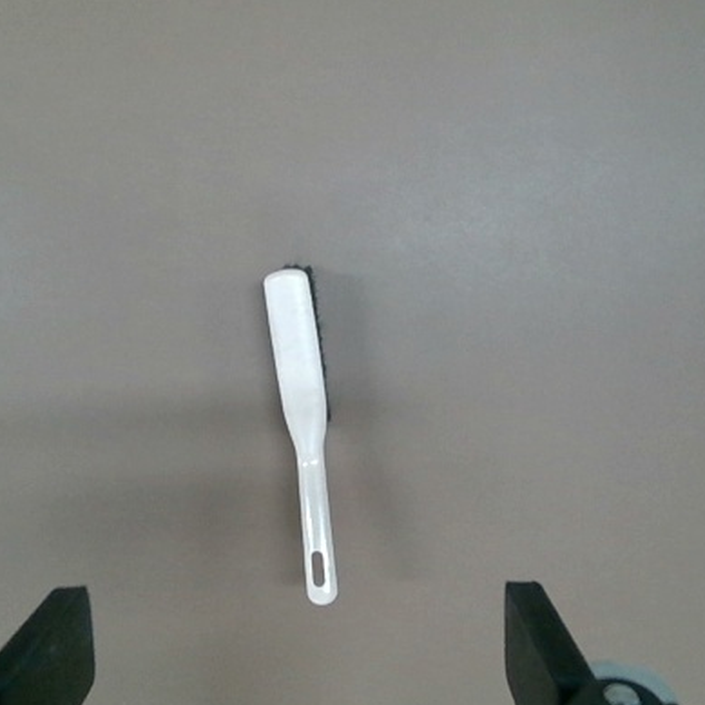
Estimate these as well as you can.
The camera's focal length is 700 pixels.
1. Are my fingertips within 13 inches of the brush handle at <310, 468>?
no
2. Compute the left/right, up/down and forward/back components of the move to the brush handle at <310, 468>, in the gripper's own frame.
0.6 inches to the left; 3.9 inches down; 16.9 inches forward
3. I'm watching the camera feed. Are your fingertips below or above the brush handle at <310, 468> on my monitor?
below
